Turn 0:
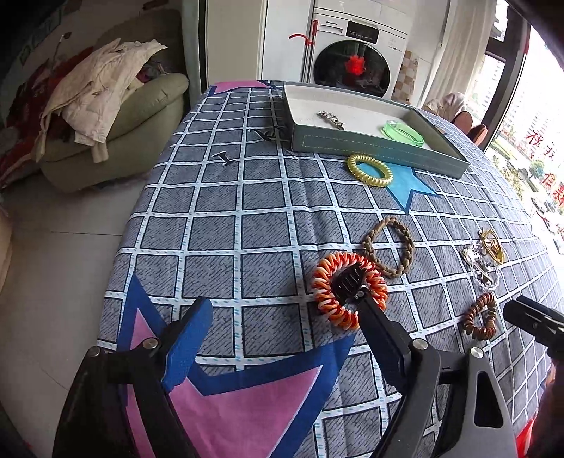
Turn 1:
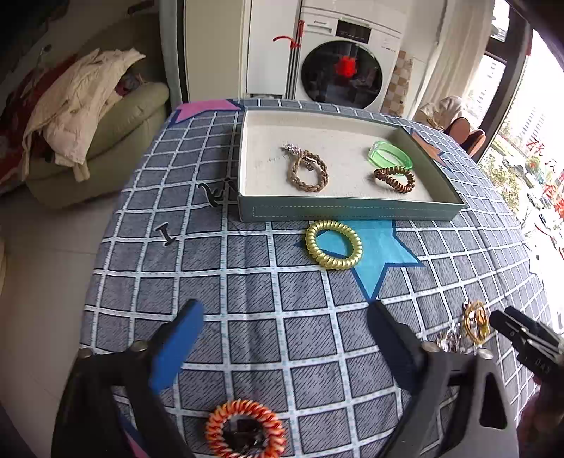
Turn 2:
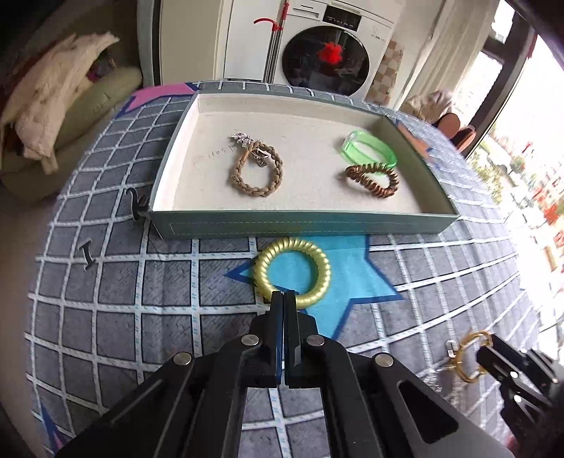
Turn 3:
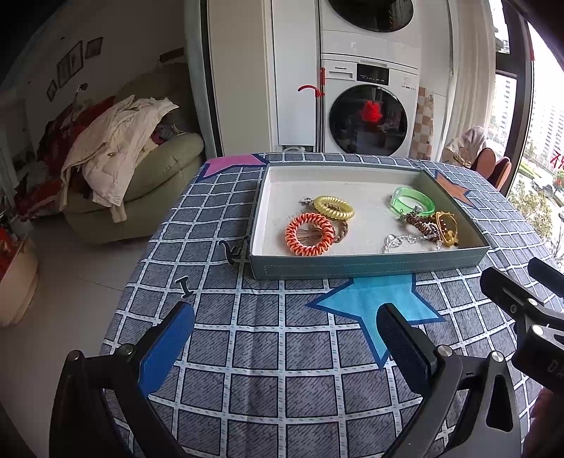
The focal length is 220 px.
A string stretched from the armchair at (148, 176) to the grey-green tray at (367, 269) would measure 0.900 meters.
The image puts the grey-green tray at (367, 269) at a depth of 0.200 meters.
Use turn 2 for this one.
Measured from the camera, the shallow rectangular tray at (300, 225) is 0.154 meters away.
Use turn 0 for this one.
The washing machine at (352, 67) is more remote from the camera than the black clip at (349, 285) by 0.822 meters.
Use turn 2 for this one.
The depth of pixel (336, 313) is 0.145 meters.
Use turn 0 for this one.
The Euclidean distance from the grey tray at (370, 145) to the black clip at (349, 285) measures 0.186 meters.
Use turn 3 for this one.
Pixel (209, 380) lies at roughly 0.141 meters from the camera.
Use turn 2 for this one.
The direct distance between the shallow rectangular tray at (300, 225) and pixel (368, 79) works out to 1.337 meters.
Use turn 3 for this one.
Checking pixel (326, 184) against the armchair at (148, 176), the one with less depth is pixel (326, 184).
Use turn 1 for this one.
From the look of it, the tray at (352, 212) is 0.210 meters from the camera.
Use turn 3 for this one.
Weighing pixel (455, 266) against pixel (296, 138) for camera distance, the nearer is pixel (455, 266).
